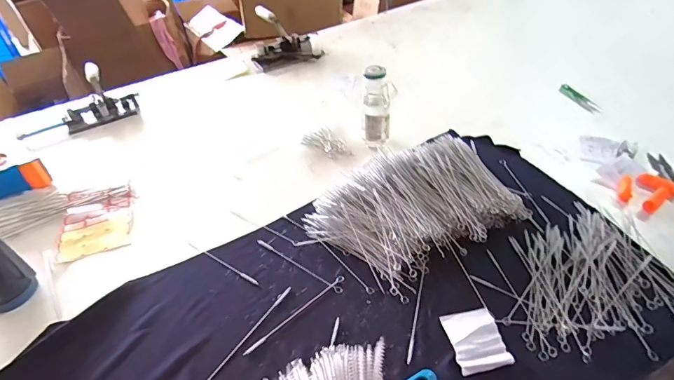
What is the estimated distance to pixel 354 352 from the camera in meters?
0.341

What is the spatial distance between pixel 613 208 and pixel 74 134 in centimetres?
110.3

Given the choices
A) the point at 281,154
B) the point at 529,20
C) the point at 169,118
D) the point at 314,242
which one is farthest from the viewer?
the point at 529,20

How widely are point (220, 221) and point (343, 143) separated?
0.297 m

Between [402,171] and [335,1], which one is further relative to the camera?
[335,1]

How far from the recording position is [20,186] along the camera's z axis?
759 millimetres

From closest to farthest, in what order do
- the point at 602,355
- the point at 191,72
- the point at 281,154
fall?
the point at 602,355 < the point at 281,154 < the point at 191,72

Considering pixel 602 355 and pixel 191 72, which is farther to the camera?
pixel 191 72

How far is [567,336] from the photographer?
50.4 cm

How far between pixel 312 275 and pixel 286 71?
69.3 centimetres

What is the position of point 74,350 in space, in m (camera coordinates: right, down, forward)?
(-0.341, 0.208, 0.526)

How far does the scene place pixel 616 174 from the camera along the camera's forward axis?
697 millimetres

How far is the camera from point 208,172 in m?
0.786

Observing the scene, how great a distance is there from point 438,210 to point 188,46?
1933mm

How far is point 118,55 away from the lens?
6.222ft

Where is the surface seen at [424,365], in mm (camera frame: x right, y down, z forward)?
(106, 213, 492)

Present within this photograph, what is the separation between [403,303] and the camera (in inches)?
22.12

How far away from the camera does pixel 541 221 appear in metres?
0.641

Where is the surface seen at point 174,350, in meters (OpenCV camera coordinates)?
(-0.211, 0.209, 0.527)

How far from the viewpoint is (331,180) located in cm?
71.8

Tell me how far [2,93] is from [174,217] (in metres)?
1.474

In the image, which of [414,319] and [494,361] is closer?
[494,361]

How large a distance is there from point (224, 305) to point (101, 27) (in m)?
1.755
